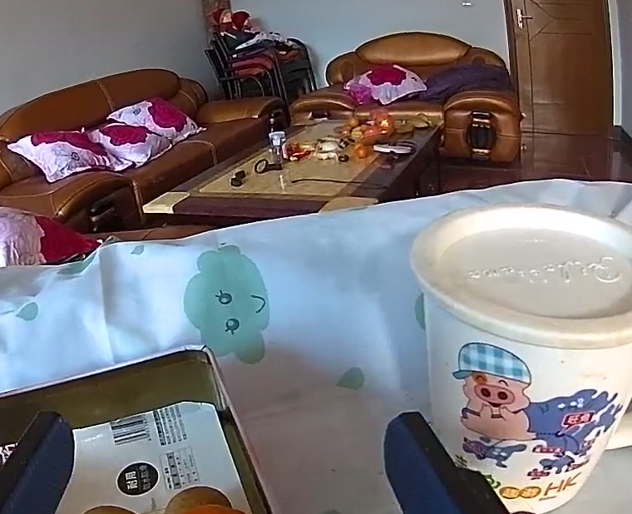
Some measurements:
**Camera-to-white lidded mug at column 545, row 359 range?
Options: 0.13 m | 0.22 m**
0.13 m

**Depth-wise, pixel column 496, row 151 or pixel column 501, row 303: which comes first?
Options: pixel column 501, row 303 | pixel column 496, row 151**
pixel column 501, row 303

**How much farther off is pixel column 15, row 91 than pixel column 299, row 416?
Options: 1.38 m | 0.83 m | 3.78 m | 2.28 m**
2.28 m

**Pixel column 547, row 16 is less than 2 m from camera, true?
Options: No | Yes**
No

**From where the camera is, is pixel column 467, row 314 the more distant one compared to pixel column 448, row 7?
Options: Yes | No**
No

